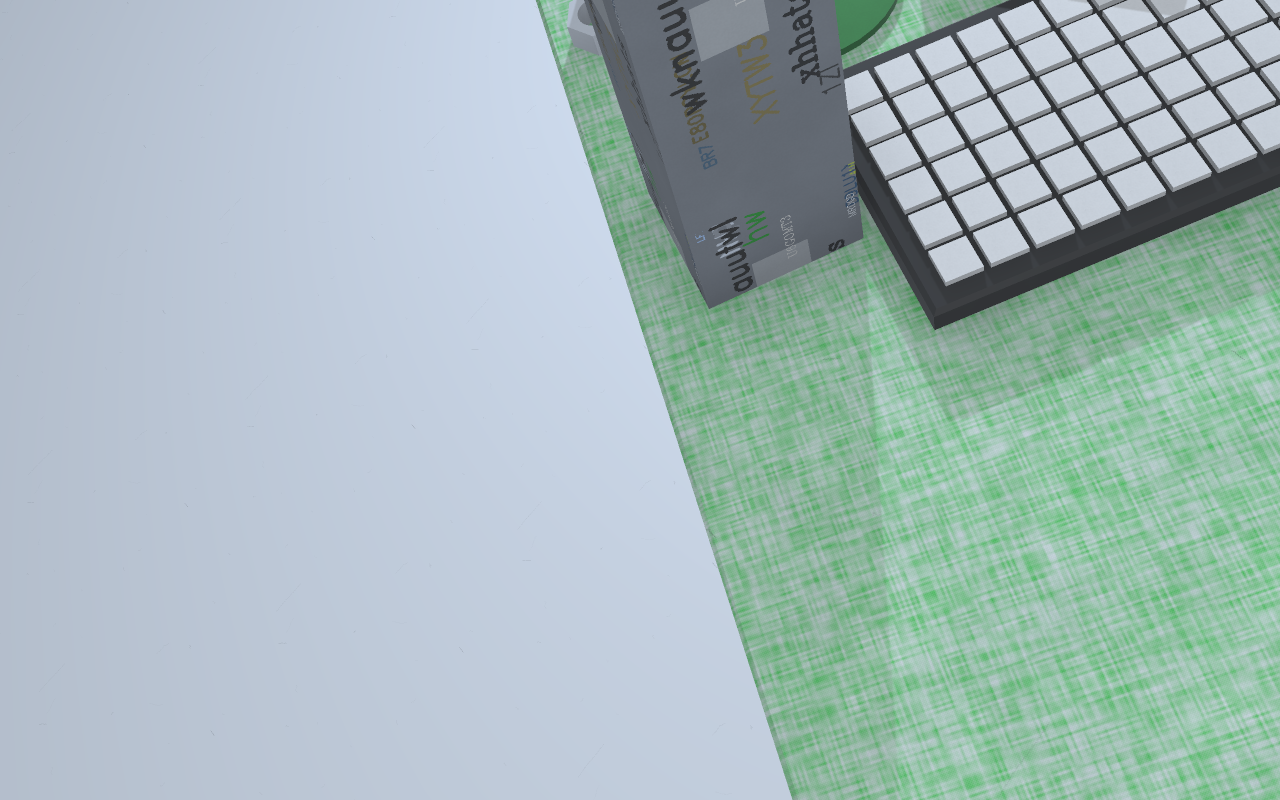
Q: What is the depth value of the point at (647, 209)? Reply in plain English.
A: The z-distance from the camera to the point at (647, 209) is 24.7 in.
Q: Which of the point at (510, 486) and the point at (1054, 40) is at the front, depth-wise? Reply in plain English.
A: Looking at the point at (510, 486) and the point at (1054, 40), what sits nearer the lens is the point at (1054, 40).
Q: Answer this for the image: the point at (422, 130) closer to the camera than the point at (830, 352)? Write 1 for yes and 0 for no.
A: 0
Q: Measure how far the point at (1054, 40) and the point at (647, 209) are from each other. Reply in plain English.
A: A string stretched from the point at (1054, 40) to the point at (647, 209) would measure 7.2 in.
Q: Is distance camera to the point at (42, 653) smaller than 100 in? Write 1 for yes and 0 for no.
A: 1
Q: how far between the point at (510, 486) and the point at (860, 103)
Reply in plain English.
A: A straight line from the point at (510, 486) to the point at (860, 103) would be 28.4 in long.
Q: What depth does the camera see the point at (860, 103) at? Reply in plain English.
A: From where the picture was taken, the point at (860, 103) is about 24.0 in away.
